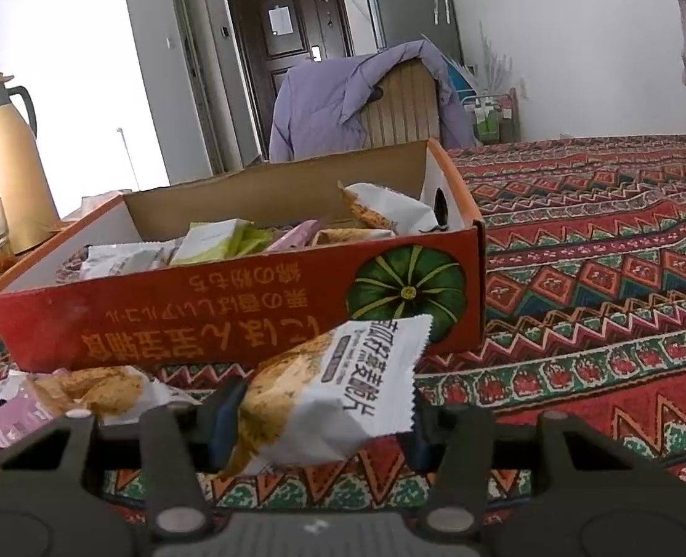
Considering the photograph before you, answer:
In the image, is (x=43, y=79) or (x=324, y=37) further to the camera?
(x=324, y=37)

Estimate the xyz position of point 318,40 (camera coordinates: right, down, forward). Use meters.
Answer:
(-0.224, -2.432, 4.246)

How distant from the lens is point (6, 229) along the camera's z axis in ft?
1.73

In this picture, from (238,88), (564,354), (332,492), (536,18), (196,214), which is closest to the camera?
(332,492)

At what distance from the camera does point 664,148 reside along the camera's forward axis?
52.8 centimetres

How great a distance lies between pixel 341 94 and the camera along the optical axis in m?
1.15

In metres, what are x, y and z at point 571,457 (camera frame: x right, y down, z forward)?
(0.045, 0.035, 0.077)

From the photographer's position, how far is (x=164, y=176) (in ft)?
8.88

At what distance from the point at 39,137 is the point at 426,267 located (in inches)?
130.94

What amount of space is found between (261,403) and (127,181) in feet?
9.89

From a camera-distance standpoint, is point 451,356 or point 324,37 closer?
point 451,356

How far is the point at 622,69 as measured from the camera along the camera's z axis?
2.965ft

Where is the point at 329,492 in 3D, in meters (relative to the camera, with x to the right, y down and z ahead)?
(-0.005, 0.086, 0.170)

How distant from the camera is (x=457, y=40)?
267.5 centimetres

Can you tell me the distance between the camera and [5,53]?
2276mm

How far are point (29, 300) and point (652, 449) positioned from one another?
0.34 m

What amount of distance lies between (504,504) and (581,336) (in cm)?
12.1

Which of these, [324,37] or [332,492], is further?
[324,37]

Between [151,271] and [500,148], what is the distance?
1.842ft

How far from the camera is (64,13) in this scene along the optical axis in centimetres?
218.9

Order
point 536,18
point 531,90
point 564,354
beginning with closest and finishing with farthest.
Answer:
point 564,354 < point 536,18 < point 531,90

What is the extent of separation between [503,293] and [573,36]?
49.97 inches

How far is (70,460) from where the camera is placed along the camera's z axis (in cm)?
6.5
